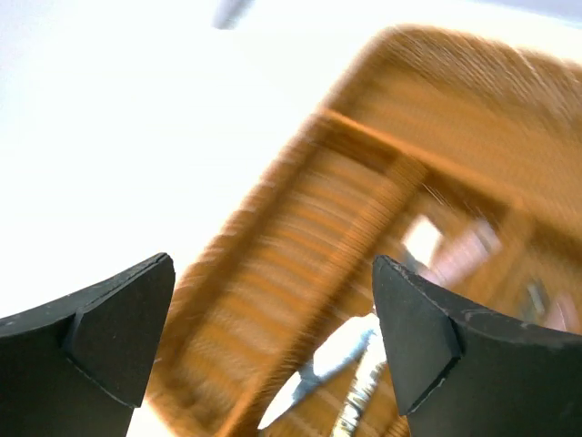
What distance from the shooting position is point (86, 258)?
1.273ft

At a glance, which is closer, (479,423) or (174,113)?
(479,423)

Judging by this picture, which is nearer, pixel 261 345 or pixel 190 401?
pixel 190 401

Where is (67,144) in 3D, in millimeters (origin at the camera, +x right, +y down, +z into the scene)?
(-281, -101, 459)

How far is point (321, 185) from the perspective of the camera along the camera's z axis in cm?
34.4

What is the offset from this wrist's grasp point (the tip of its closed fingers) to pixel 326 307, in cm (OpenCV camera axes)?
(3.8, 4.9, 12.5)

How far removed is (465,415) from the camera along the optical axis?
2.90 inches

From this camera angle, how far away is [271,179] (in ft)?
1.005

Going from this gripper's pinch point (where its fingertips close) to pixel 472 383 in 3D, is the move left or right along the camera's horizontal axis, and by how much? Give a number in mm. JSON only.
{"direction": "right", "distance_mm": 42}

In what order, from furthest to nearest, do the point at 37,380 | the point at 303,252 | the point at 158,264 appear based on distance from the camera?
the point at 303,252 → the point at 158,264 → the point at 37,380

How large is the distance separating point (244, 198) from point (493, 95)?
253mm

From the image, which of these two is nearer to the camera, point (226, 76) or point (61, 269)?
point (61, 269)

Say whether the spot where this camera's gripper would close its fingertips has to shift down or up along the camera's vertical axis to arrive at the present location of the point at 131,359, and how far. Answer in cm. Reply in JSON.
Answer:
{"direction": "down", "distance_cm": 2.6}

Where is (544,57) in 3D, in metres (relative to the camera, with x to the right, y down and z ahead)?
(0.206, -0.130, 0.279)

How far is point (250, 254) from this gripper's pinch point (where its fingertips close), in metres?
0.182

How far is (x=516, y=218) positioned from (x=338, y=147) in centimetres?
16.1

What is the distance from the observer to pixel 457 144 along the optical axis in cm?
32.4

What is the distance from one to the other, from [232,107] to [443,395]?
0.391 metres

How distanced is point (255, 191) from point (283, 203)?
0.044m

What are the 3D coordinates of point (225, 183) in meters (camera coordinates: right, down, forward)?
(-0.063, -0.041, 0.380)

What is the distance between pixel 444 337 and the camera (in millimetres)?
80

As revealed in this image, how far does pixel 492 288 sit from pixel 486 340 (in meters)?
0.228

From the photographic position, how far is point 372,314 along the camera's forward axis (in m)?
0.288

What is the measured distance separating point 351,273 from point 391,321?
16.1 centimetres

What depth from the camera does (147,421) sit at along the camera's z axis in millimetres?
308

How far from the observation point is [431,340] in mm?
87

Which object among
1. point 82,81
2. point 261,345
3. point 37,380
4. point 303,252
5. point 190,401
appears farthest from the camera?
point 82,81
